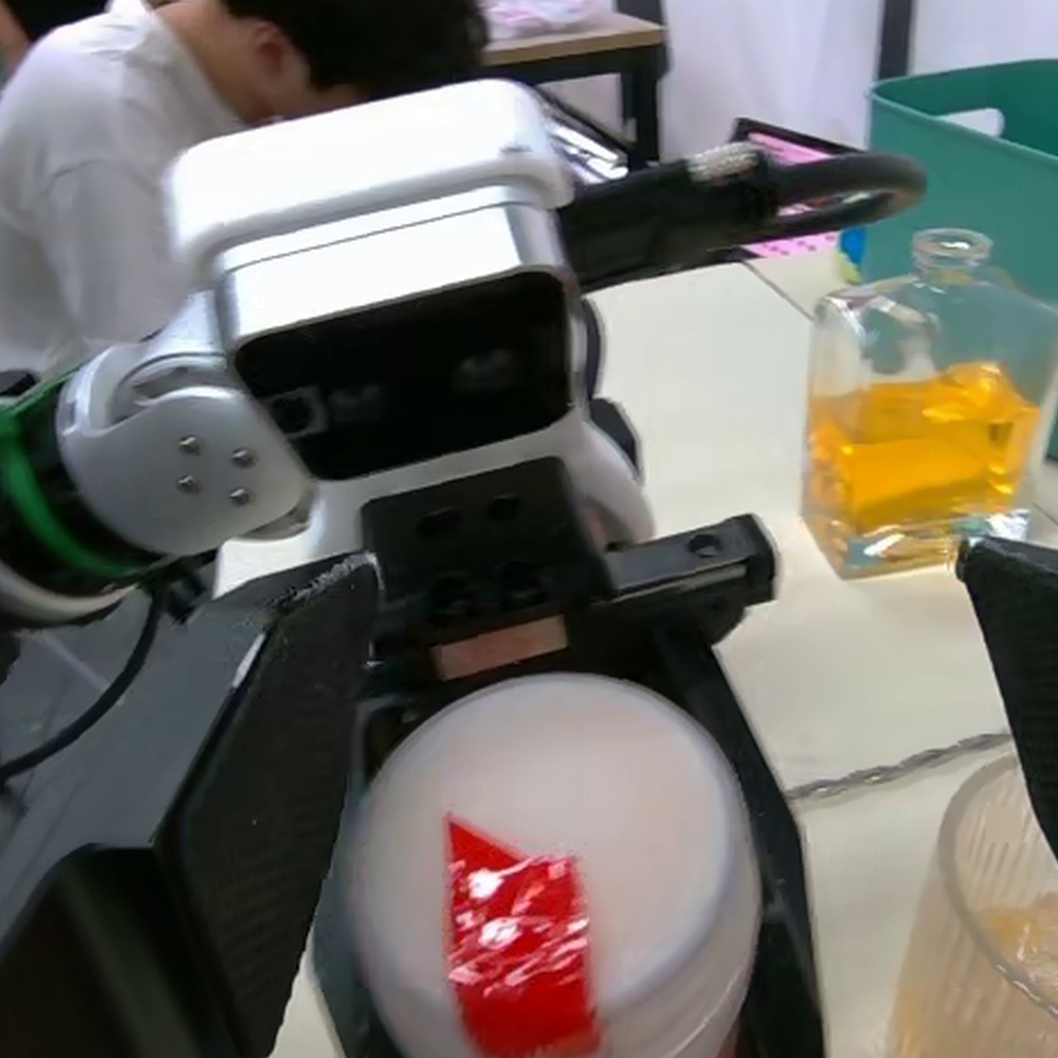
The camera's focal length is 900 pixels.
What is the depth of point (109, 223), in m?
0.82
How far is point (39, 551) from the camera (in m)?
0.23
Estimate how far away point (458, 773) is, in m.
0.09
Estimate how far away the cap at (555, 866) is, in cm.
8.7
